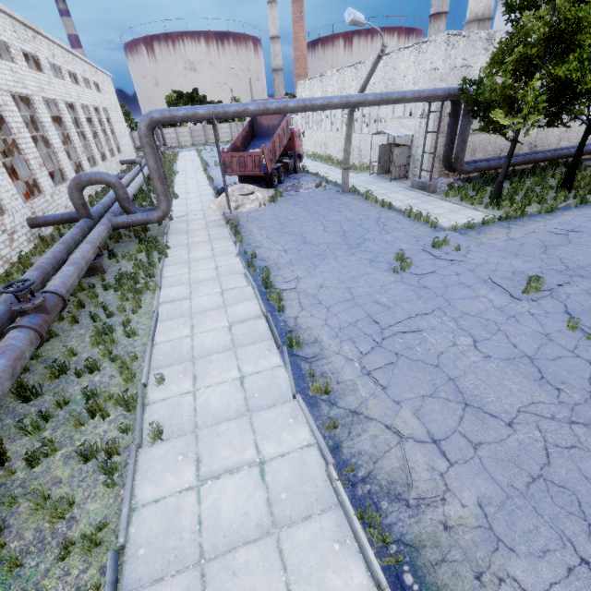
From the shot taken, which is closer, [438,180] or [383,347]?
[383,347]

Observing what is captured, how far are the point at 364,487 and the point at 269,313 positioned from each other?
16.0 ft

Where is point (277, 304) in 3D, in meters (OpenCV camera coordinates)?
(-0.53, 0.26, 8.71)

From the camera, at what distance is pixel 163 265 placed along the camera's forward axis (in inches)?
470

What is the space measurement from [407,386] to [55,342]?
9120 millimetres

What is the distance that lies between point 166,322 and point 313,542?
654 cm

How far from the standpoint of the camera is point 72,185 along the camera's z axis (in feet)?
43.7

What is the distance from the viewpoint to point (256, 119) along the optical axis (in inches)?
936

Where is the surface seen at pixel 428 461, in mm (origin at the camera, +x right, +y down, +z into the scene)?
(2113, 2643, 4711)

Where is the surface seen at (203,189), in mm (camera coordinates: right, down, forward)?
(-7487, -8615, 24078)

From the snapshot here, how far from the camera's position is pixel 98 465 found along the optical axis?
4730 mm

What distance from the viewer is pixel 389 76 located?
837 inches

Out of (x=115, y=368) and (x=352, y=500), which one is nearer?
(x=352, y=500)

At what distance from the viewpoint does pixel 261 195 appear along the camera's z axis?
1944 cm

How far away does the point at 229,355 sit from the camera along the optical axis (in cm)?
714

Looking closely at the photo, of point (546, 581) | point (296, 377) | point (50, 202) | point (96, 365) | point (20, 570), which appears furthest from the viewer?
point (50, 202)

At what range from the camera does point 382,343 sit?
711 centimetres

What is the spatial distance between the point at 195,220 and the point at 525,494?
17.2 m

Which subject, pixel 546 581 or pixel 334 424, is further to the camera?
pixel 334 424

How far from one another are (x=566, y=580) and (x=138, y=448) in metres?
6.26

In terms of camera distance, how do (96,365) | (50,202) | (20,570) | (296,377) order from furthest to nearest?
(50,202), (96,365), (296,377), (20,570)

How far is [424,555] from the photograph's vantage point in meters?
3.76

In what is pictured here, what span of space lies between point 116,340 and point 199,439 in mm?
4326
